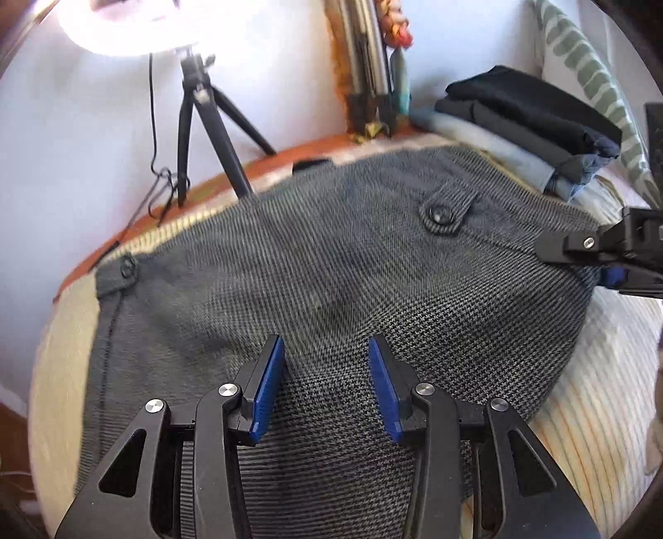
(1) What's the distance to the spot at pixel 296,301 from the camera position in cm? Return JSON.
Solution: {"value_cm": 14.3}
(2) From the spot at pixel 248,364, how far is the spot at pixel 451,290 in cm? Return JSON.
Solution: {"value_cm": 10.7}
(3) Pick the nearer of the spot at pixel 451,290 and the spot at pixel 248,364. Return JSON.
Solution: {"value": "spot at pixel 248,364"}
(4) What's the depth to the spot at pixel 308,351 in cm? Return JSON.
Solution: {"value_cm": 12.5}
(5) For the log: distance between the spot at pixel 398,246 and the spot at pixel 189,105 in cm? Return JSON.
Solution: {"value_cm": 27.0}
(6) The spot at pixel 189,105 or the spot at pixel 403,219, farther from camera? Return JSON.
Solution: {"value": "spot at pixel 189,105"}
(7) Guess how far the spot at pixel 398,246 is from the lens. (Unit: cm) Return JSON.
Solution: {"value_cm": 15.4}
